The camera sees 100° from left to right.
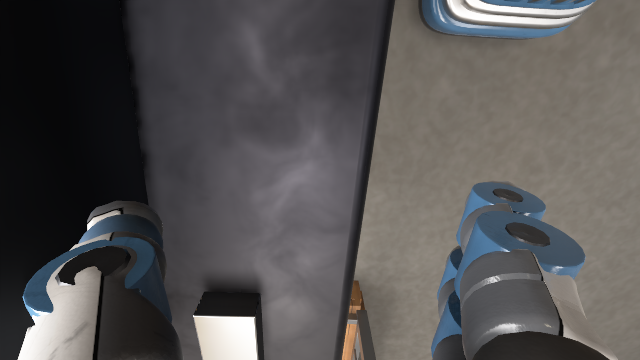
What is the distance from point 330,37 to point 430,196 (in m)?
1.157

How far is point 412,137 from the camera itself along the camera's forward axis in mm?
1098

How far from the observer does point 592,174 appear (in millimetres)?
1181

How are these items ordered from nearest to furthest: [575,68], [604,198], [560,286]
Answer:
1. [560,286]
2. [575,68]
3. [604,198]

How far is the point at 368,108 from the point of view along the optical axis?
20.6 centimetres

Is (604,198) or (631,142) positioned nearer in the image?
(631,142)

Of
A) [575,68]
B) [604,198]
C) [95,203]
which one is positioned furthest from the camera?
[604,198]

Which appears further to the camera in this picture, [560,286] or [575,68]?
[575,68]

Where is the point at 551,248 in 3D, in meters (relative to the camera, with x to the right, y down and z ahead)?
(0.055, 0.016, 0.065)

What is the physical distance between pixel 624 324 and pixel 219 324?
2453 millimetres

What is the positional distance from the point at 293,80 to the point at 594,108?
1.401 m

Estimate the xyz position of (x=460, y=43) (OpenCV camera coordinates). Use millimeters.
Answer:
(492, -478, 951)

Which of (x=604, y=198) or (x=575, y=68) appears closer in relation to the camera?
(x=575, y=68)

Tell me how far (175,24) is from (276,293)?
254 millimetres

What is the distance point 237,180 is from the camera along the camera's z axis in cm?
23.0

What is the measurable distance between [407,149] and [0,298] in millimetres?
1132

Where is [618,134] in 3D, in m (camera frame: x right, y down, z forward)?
(1.212, -0.185, 1.103)

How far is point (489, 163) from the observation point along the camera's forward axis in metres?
1.152

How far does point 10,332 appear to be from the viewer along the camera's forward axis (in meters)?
0.130

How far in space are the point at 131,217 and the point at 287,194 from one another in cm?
14.8

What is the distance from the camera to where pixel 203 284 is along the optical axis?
282 mm

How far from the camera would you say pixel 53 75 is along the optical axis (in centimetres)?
13.5

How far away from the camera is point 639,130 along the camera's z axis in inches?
43.19
